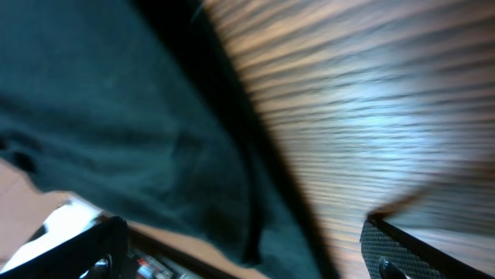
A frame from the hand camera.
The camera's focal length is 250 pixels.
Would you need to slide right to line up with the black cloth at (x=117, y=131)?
No.

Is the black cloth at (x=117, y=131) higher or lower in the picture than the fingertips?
Higher.

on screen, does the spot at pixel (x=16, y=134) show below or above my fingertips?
Above.

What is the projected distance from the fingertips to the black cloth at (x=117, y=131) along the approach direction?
5.5 cm.

